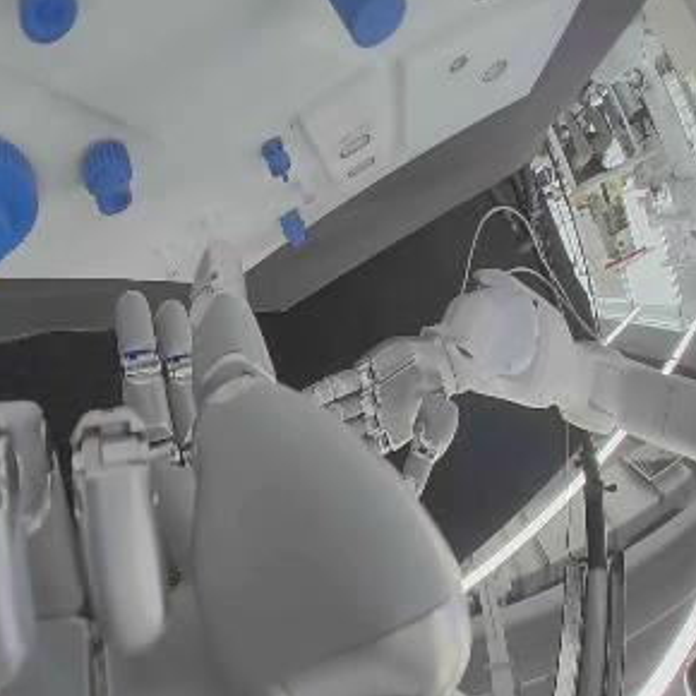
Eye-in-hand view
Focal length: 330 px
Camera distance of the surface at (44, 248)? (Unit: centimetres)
The surface at (44, 248) sits about 12.2cm away.
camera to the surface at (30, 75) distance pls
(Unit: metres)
Estimated at 0.054m.
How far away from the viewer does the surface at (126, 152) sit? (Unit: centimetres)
It's about 10.8cm away.
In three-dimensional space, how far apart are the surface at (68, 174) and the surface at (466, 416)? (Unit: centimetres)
roughly 125.3cm
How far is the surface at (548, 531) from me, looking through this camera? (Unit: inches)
Around 106.5in.
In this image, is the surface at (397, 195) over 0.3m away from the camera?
Yes
